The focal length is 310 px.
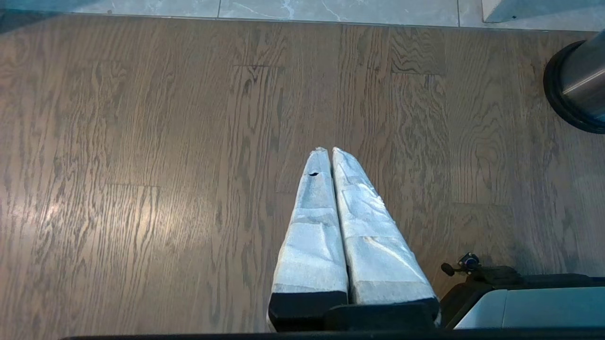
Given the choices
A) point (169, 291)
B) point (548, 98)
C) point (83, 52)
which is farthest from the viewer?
point (83, 52)

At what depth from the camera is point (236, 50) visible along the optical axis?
2.555ft

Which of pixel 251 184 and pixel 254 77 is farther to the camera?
pixel 254 77

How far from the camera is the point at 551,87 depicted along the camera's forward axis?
71.8cm

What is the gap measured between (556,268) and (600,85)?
15.57 inches

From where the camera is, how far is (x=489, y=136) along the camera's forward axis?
717 mm

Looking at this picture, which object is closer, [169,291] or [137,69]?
[169,291]

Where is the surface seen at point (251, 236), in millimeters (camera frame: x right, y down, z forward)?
(-111, 134, 683)

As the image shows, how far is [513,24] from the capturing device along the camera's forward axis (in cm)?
77.6

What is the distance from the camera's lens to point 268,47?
0.779 m

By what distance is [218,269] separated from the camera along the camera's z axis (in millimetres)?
670

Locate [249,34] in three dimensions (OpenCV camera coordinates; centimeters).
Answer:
(-13.2, -36.6, 78.8)

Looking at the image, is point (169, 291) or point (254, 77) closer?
point (169, 291)

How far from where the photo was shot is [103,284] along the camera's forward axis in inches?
26.38

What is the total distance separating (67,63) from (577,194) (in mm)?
1268

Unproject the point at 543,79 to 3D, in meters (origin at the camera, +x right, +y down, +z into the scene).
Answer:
(0.595, -0.239, 0.742)

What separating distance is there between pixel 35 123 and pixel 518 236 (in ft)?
3.812

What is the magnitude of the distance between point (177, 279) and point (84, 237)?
0.237 meters

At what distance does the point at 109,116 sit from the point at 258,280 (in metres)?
0.534

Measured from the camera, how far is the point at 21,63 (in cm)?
78.2

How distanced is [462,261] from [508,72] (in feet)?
1.691

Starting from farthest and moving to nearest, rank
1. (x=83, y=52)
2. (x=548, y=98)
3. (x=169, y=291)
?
(x=83, y=52)
(x=548, y=98)
(x=169, y=291)

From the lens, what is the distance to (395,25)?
0.784m
